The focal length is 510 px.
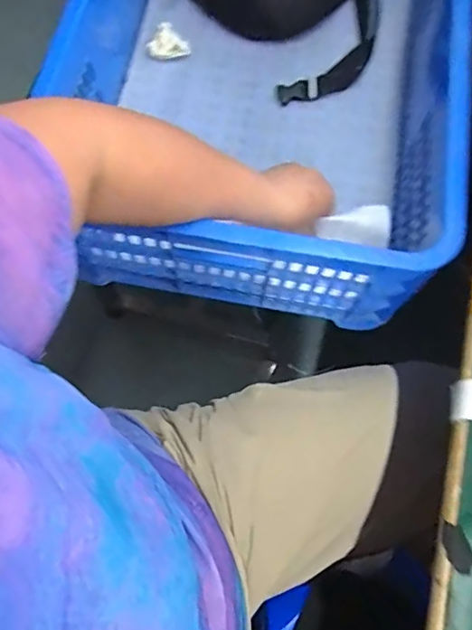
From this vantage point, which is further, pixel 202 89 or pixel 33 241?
pixel 202 89

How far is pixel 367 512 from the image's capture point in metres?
0.487

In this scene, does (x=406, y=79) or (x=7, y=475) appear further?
(x=406, y=79)

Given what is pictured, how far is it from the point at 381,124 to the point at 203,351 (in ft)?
2.059

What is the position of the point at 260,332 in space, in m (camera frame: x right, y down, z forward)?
(0.055, 0.039, 1.134)

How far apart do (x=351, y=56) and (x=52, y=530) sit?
2.425 ft

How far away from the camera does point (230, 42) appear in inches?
29.80

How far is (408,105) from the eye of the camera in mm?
674

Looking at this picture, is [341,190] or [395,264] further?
[341,190]

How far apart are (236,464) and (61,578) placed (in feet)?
0.966

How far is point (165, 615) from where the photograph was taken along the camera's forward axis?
235 mm

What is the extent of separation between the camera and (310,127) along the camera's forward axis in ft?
2.260

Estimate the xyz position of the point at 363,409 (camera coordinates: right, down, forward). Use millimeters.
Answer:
(122, 91, 488)

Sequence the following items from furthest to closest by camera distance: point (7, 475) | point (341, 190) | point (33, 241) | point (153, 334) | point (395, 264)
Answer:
point (153, 334), point (341, 190), point (395, 264), point (33, 241), point (7, 475)

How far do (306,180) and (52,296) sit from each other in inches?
13.17

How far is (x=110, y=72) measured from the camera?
647mm

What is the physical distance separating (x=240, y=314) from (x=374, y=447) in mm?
673

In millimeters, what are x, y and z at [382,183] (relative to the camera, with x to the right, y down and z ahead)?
(188, -169, 667)

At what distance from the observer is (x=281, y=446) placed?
1.564 ft

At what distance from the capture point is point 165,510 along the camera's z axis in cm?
26.9

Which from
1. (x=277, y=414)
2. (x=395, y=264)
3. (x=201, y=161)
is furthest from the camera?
(x=277, y=414)

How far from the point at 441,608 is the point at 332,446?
0.177 m

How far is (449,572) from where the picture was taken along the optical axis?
32.1cm
